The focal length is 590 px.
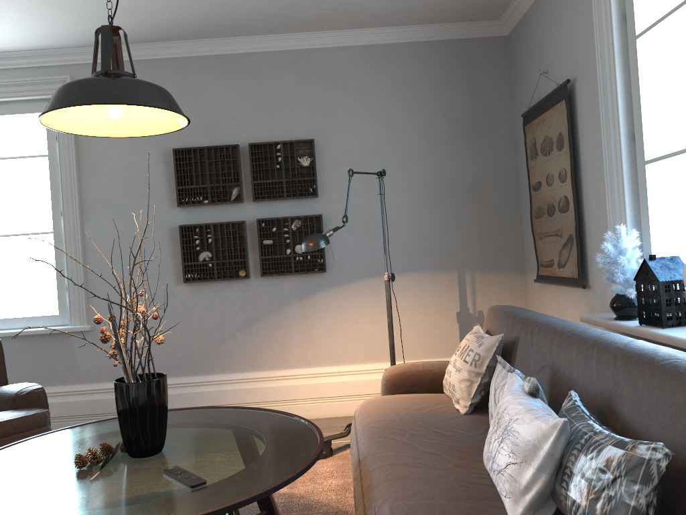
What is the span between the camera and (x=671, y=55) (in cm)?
239

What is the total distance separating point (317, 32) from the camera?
4.21m

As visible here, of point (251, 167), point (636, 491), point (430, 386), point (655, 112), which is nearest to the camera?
point (636, 491)

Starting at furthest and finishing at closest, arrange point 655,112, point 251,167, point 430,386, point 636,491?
point 251,167, point 430,386, point 655,112, point 636,491

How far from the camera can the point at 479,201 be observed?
4.29 m

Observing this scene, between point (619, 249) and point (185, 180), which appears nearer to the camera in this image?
point (619, 249)

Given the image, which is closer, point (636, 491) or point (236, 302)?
point (636, 491)

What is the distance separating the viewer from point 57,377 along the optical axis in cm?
426

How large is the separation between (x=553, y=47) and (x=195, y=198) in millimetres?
2527

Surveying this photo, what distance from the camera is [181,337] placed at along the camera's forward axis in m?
4.27

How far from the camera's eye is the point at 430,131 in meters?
4.30

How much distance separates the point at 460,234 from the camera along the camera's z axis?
14.1ft

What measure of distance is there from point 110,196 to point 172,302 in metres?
0.88

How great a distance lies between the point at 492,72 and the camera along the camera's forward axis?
4303 millimetres

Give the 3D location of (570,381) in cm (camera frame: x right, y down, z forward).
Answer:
(74, 41, 192)

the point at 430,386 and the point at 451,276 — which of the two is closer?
the point at 430,386

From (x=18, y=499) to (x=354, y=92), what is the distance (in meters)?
3.33

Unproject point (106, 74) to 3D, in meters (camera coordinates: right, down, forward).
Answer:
(-0.80, -0.61, 2.01)

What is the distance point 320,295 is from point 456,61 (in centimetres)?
196

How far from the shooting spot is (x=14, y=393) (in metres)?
3.18

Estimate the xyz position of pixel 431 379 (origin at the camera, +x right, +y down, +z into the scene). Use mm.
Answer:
(447, 640, 3016)

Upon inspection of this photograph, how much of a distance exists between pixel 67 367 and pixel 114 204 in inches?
47.6

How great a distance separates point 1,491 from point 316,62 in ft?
11.0
